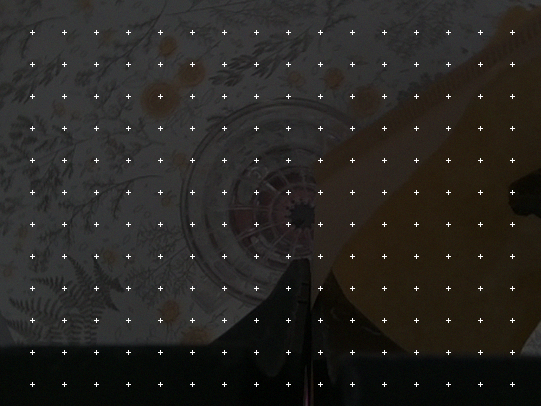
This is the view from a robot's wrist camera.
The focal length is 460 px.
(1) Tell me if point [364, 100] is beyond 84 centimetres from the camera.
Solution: No
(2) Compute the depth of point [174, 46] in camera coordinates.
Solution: 48.1 centimetres
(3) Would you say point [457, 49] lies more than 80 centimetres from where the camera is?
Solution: No
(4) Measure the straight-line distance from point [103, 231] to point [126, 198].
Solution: 3.9 centimetres
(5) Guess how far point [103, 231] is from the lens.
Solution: 47.2 centimetres
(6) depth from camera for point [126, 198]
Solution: 47.2 centimetres
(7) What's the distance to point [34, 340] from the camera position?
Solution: 47.2 centimetres
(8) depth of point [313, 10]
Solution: 45.9 centimetres
